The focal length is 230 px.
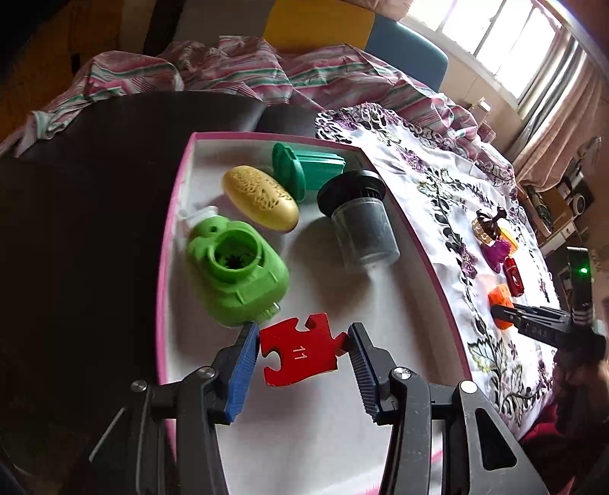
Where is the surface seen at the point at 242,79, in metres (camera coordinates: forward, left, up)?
(0.408, 0.143, 0.441)

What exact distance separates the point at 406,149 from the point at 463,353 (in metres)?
0.39

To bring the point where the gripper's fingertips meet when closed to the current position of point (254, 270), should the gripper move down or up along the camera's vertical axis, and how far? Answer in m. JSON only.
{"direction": "up", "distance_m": 0.032}

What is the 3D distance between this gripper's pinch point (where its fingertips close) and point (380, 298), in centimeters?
7.5

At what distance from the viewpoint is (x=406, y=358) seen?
0.501 ft

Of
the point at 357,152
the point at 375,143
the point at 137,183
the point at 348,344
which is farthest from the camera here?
the point at 375,143

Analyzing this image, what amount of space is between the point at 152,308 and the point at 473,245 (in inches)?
15.58

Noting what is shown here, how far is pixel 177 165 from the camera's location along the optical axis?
202mm

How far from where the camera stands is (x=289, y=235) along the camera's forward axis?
182 millimetres

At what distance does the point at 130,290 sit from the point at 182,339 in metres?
0.06

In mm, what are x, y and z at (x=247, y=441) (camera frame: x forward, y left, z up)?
(101, 31, -98)

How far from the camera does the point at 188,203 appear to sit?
0.17m

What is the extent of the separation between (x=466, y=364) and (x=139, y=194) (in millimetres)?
309

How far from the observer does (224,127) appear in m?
0.26

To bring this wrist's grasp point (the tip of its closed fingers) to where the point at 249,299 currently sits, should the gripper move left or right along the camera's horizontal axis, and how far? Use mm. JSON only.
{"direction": "left", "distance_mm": 26}

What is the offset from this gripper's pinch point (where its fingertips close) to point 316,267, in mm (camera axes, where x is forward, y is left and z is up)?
(43, -10, 34)

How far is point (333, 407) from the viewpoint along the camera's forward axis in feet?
0.41

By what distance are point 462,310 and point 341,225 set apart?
16.6cm

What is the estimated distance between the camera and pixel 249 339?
0.10m

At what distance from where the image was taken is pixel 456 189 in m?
0.38

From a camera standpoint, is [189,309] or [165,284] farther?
[189,309]

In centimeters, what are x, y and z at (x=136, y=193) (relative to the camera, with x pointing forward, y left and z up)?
(17.2, 15.7, 6.9)

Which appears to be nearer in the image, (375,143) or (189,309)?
(189,309)

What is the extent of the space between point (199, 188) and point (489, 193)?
24.93 inches

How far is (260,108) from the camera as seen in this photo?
1.059ft

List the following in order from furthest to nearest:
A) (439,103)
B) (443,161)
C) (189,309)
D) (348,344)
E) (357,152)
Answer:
(439,103) → (443,161) → (357,152) → (189,309) → (348,344)

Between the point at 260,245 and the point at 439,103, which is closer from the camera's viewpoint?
the point at 260,245
